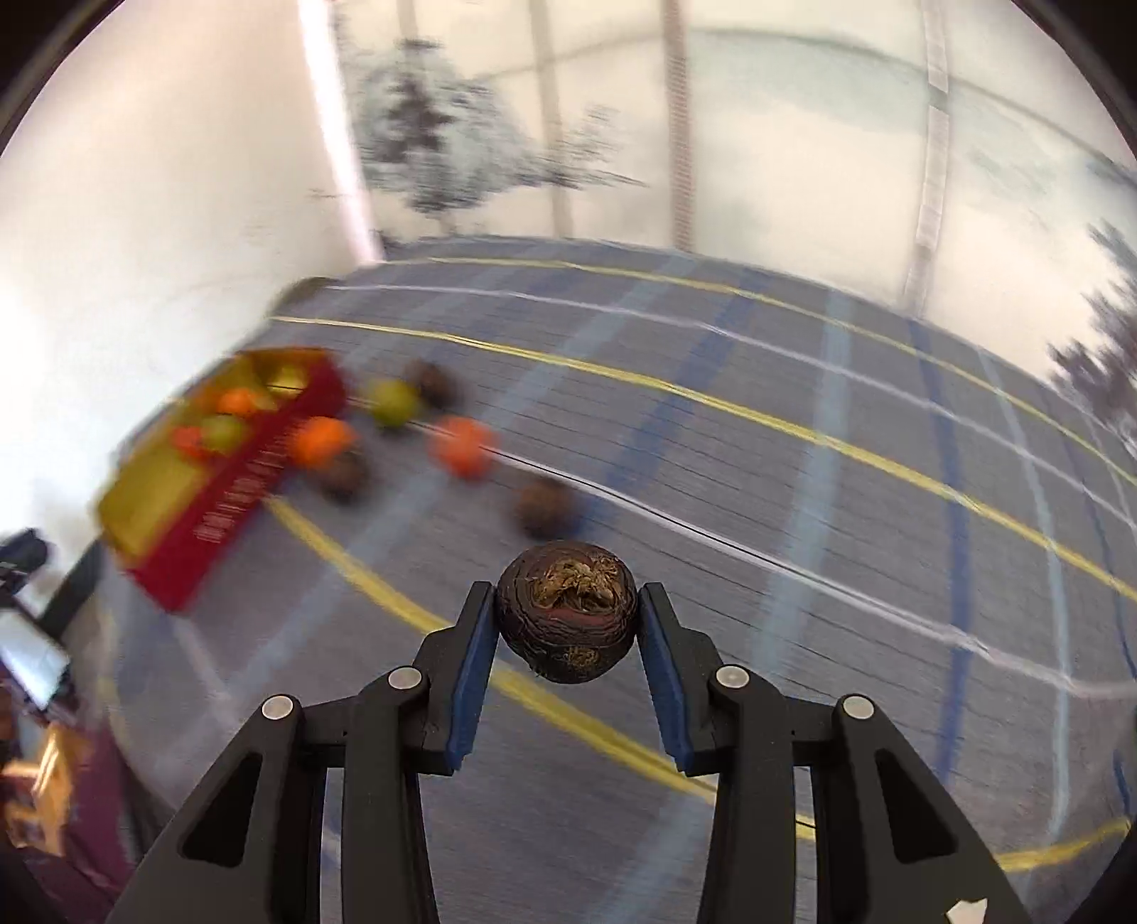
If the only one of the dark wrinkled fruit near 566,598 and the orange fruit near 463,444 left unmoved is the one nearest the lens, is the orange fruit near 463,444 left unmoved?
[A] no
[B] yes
[A] no
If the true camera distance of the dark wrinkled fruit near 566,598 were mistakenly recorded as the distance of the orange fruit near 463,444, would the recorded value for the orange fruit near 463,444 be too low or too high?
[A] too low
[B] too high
[A] too low
